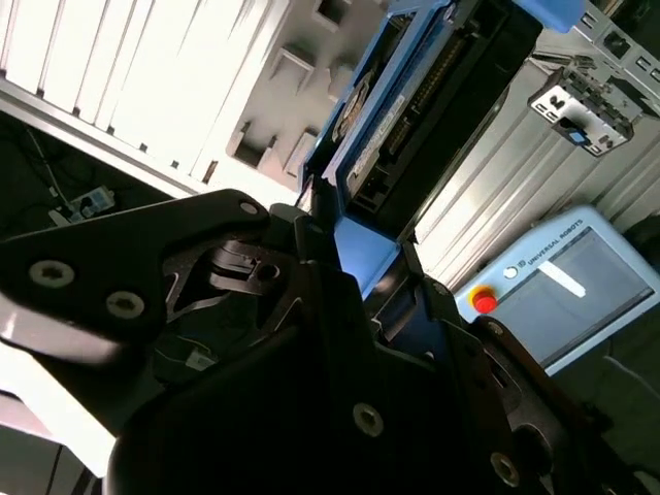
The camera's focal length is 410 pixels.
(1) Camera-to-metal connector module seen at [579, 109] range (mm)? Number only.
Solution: 335
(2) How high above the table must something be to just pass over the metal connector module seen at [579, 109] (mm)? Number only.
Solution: 142
